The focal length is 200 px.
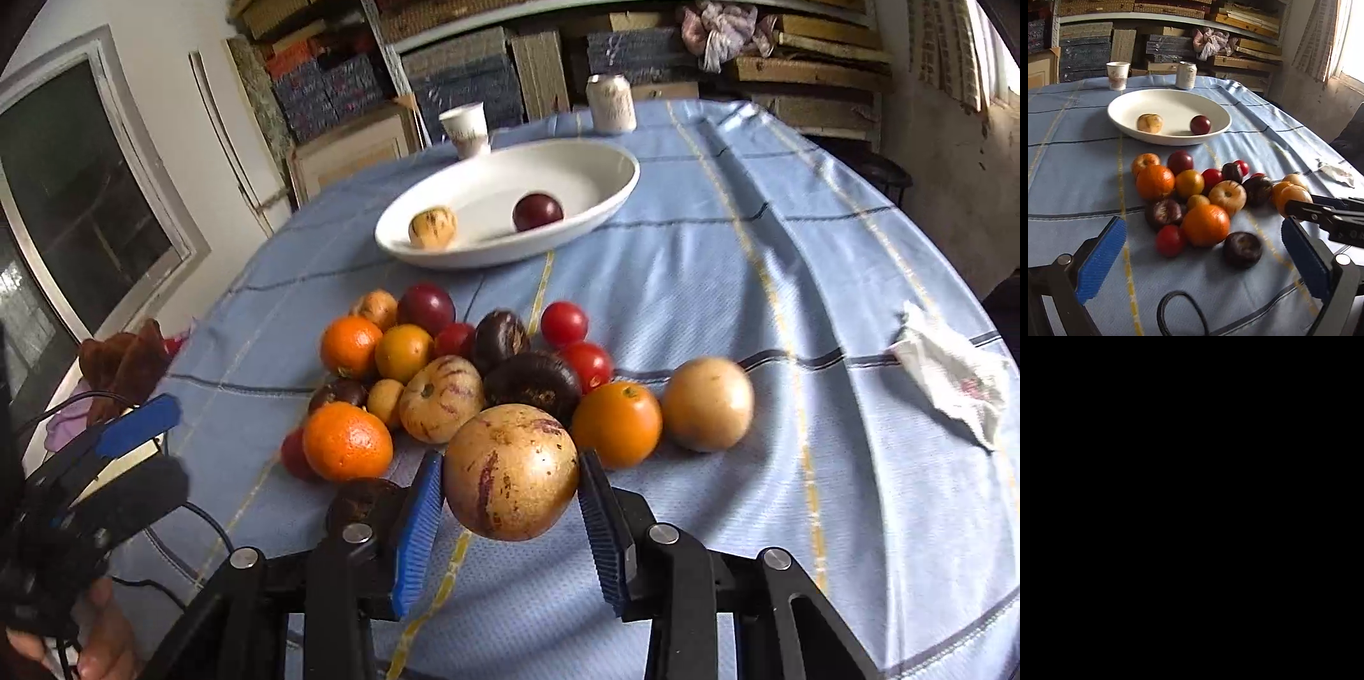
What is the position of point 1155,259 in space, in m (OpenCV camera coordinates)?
(-0.041, 0.090, 0.177)

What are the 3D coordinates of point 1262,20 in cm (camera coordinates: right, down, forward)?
(56.3, -127.0, 128.1)

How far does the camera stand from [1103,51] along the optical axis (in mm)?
1102

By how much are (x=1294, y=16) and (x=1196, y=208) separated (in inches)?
79.96

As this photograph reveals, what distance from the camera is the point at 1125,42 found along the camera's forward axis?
114.0 cm

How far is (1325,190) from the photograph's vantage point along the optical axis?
0.306m

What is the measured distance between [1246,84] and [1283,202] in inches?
64.84

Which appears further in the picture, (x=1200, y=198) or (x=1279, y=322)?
(x=1200, y=198)

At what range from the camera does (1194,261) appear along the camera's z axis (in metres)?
0.180

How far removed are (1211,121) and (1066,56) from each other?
128.9 cm

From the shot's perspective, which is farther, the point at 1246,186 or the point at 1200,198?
the point at 1246,186

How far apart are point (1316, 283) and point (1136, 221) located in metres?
0.191

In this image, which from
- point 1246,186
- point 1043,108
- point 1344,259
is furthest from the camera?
point 1043,108

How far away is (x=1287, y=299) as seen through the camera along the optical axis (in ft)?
0.464

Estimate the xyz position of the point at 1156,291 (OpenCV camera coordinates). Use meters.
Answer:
(-0.036, 0.110, 0.149)

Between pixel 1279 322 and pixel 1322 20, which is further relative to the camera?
pixel 1322 20

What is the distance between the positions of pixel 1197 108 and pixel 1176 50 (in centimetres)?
111.5

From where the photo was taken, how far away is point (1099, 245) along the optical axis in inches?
3.16

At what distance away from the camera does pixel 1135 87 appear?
1.932 feet

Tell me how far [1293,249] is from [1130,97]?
44.7cm

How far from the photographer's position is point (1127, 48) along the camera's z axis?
3.866ft

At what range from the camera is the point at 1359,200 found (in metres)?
0.166

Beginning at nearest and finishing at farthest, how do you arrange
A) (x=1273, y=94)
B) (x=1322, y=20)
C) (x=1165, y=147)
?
(x=1165, y=147) → (x=1322, y=20) → (x=1273, y=94)
